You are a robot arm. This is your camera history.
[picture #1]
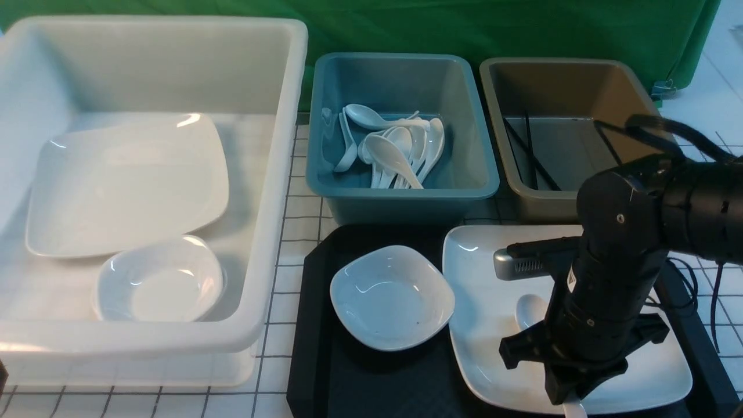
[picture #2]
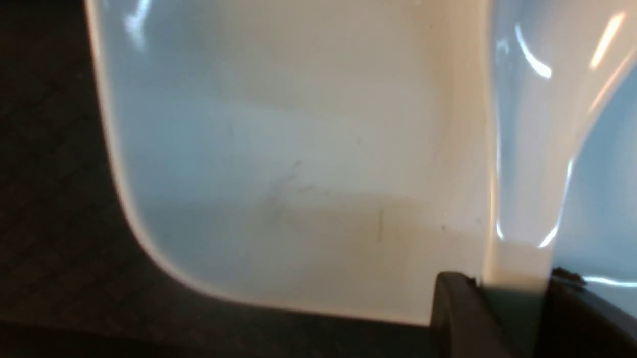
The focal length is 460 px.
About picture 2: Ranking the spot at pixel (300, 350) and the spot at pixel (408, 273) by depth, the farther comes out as the spot at pixel (300, 350).
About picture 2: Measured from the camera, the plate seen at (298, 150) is 12.5 centimeters away.
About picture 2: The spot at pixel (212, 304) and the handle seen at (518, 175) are 10.4 centimeters apart.
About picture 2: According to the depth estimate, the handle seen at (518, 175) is 12.6 centimeters from the camera.
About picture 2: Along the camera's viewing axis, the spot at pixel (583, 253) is 14.1 centimeters out.
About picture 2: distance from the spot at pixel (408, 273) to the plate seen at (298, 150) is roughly 5.3 centimeters
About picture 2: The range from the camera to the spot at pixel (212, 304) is 15.6 centimeters.
